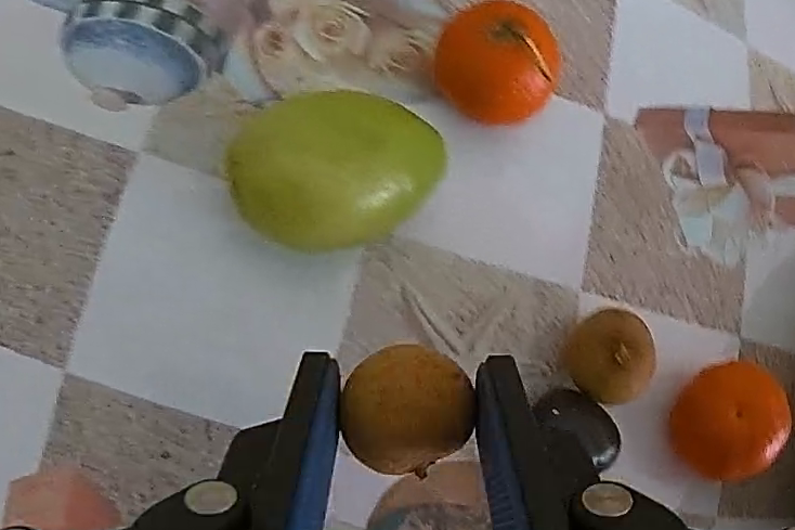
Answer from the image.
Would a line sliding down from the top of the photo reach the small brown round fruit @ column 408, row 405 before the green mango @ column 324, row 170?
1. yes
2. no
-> 2
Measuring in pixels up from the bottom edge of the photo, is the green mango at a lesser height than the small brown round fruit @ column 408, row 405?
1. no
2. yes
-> 1
